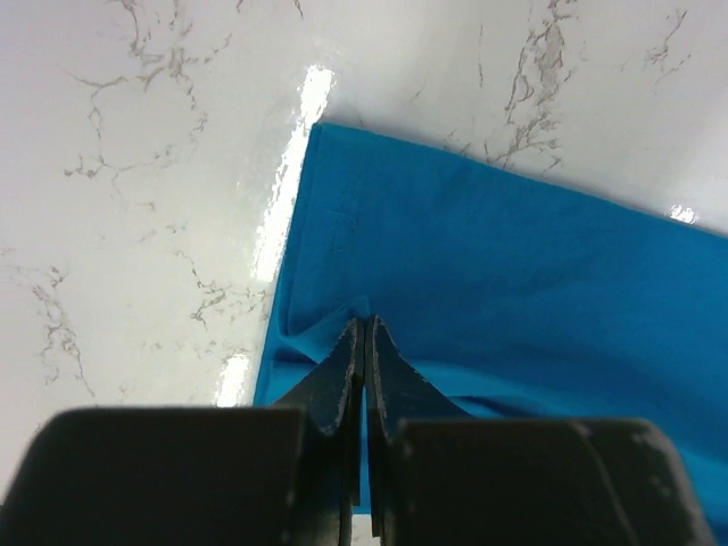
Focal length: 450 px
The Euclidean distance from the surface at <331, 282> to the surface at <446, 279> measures 54 mm.
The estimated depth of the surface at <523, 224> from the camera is 196 mm.
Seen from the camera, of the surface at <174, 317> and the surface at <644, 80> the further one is the surface at <174, 317>.
